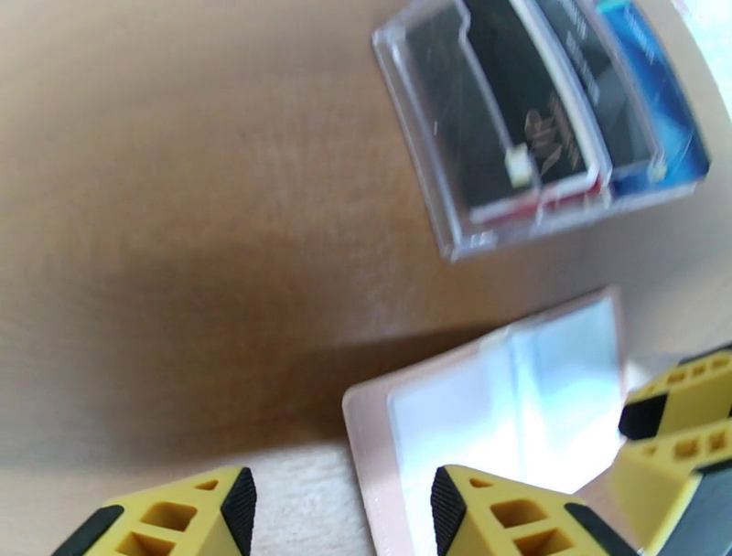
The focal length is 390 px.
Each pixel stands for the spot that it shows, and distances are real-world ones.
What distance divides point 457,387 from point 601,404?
0.097 metres

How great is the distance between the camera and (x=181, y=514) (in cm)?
6.7

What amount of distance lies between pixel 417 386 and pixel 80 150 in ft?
0.541

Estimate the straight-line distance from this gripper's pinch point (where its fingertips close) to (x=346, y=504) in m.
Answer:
0.060

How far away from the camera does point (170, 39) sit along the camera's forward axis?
4.99 inches

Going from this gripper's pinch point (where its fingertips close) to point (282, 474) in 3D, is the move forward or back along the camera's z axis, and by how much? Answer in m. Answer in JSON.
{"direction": "forward", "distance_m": 0.042}

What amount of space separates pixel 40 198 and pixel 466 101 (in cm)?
17.3

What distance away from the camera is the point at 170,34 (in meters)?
0.127

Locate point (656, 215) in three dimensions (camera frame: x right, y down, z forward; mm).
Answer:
(201, -47, 183)

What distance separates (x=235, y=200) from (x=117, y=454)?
0.108 metres

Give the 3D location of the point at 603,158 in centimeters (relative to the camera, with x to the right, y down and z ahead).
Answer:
(8.6, -4.4, 10.2)

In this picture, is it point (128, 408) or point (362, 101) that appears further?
point (362, 101)

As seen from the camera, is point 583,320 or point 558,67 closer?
point 558,67

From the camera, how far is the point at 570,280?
162mm

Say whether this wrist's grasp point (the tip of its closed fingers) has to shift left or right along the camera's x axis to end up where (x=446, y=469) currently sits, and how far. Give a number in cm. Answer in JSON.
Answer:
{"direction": "right", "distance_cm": 2.1}

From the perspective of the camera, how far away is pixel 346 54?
0.468 feet

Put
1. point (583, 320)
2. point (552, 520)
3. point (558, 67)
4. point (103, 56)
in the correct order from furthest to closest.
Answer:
point (583, 320)
point (103, 56)
point (558, 67)
point (552, 520)

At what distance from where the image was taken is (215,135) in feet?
0.429

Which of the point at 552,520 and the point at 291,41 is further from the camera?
the point at 291,41

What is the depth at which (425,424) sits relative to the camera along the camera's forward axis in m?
0.142

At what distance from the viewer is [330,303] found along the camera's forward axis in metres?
0.138

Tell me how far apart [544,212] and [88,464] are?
0.197m

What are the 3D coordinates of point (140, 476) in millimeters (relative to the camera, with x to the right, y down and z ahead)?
(-81, 74, 120)

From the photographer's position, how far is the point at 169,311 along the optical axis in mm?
126

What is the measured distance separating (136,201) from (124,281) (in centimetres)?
3.0

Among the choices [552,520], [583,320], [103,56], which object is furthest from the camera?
[583,320]

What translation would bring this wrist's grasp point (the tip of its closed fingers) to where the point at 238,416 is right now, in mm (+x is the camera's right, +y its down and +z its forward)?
(-42, -2, 39)
